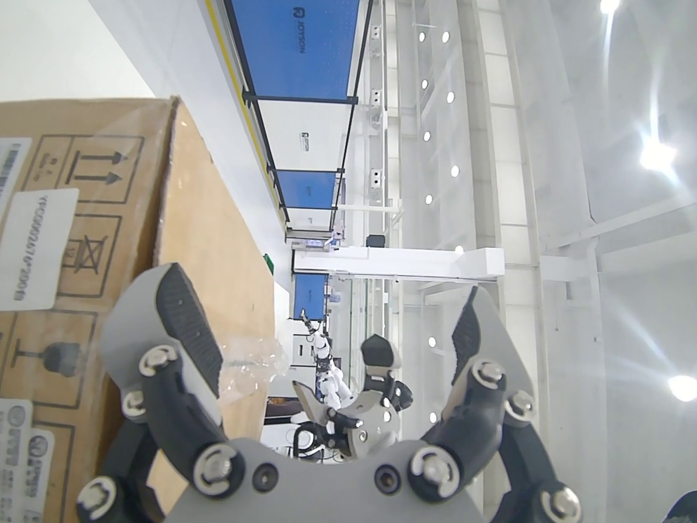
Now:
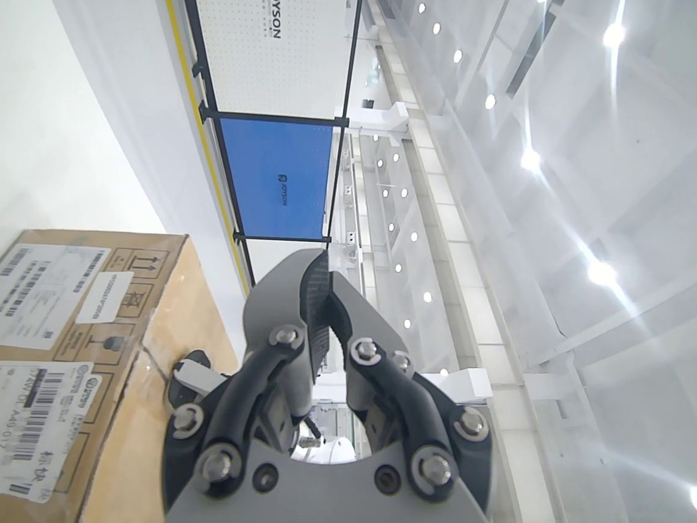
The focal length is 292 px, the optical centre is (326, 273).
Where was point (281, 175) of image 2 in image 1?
[297, 7]
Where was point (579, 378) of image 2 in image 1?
[597, 265]
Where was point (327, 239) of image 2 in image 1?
[353, 100]
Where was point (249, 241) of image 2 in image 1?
[261, 103]
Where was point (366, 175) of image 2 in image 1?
[399, 10]
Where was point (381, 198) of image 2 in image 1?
[416, 44]
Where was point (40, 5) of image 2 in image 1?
out of view
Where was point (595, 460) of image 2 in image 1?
[591, 340]
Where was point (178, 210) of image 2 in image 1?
[169, 62]
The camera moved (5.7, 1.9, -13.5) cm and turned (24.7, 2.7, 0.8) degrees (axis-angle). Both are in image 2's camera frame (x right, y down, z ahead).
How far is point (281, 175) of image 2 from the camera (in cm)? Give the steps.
Match in image 1: (297, 7)
Lens distortion: too large to triangulate
Depth ~ 267.6 cm
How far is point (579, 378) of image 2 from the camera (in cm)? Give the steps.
Match in image 1: (597, 265)
Lens distortion: too large to triangulate
Depth ~ 362.7 cm
